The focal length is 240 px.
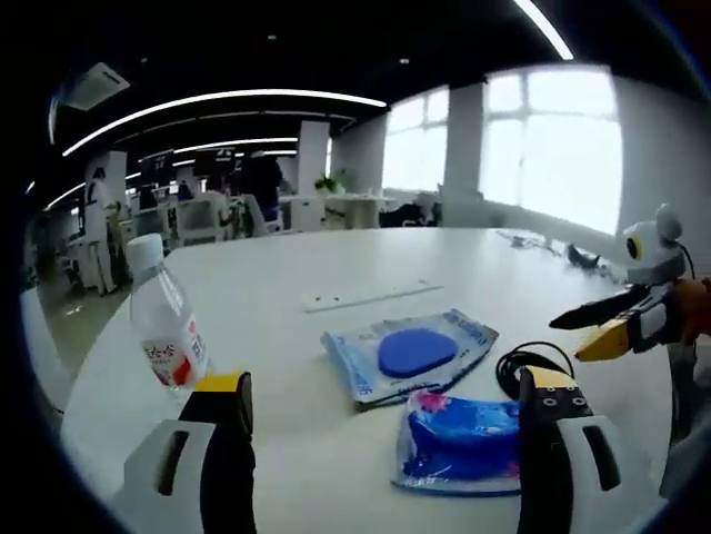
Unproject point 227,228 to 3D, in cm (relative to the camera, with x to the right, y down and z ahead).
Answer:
(-160.6, -47.3, 210.3)

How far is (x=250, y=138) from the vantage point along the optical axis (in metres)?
4.43

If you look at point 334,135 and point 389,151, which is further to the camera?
point 334,135

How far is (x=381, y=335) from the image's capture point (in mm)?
304

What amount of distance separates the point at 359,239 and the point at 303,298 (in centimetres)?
46.9

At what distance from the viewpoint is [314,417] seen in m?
0.19

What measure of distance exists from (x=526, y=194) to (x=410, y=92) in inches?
109.49

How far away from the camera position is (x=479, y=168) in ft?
8.19

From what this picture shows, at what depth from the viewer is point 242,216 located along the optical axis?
217.9 centimetres

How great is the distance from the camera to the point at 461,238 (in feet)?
3.32

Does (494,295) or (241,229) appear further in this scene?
(241,229)

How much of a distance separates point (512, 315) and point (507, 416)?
258 mm

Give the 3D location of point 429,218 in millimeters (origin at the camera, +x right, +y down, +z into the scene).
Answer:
(620, -659, 2758)

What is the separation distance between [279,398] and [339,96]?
14.492 feet

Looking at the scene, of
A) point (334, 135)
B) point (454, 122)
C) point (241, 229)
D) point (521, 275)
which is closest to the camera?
point (521, 275)

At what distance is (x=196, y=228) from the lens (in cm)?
181.1

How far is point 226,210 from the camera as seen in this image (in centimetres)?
207.9

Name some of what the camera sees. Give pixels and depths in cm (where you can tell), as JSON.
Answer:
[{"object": "clear water bottle", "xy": [163, 329]}, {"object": "crinkled blue-and-pink pouch", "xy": [460, 442], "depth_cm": 14.4}, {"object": "white worktop", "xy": [334, 267], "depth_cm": 56.5}, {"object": "flat pale-blue packet", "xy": [409, 354], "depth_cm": 27.3}]
